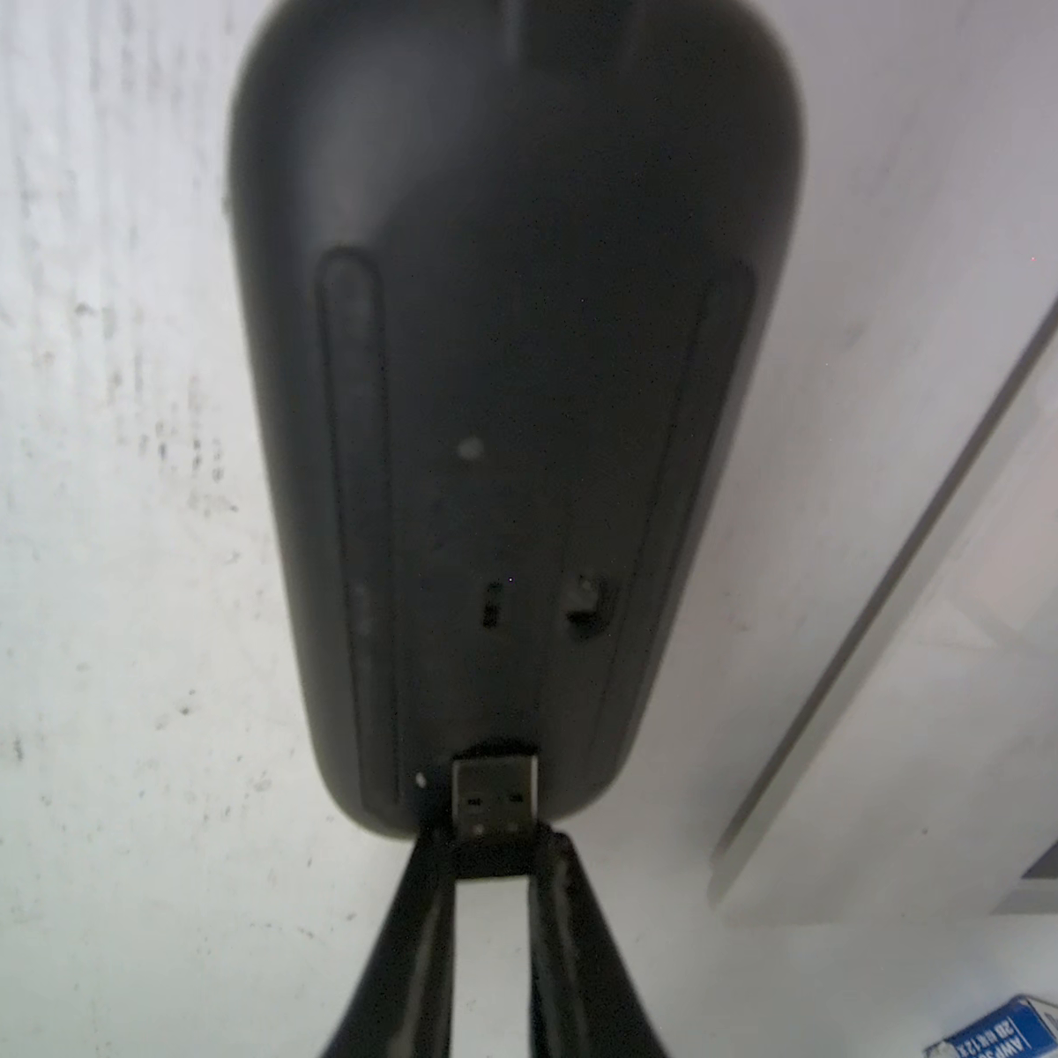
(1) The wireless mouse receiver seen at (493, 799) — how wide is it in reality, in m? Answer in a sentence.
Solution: To fit around the wireless mouse receiver seen at (493, 799), the fingers should spread 0.013 metres.
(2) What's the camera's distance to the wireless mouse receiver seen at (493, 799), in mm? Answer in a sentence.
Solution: From where the picture was taken, the wireless mouse receiver seen at (493, 799) is about 86 millimetres away.
